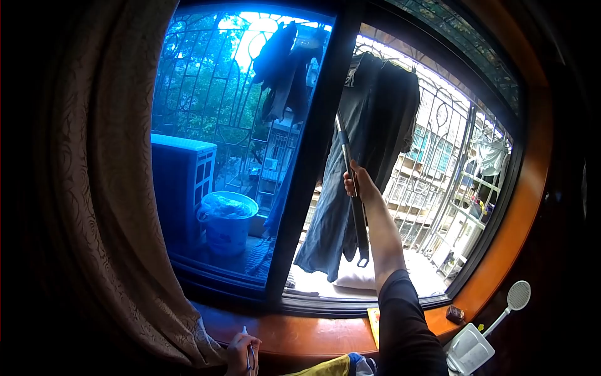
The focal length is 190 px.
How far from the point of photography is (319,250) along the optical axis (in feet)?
2.615

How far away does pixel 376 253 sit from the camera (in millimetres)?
377

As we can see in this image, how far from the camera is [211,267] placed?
64.5cm

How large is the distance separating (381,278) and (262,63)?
84.6cm

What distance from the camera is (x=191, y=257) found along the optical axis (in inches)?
32.43

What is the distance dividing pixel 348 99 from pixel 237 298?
89.2cm

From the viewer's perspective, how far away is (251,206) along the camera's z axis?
94.9cm

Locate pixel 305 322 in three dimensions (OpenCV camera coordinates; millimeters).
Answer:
(7, 517, 652)

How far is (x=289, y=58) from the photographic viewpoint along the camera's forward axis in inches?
22.15

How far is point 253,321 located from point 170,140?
2.995ft

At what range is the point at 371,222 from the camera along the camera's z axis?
1.464ft

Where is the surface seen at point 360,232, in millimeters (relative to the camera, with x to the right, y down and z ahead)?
(159, 108, 522)

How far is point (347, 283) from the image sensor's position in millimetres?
862

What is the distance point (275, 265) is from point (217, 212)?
14.19 inches

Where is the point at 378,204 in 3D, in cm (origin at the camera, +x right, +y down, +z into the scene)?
(18.4, 2.7, 45.2)

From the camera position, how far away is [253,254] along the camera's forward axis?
0.947m
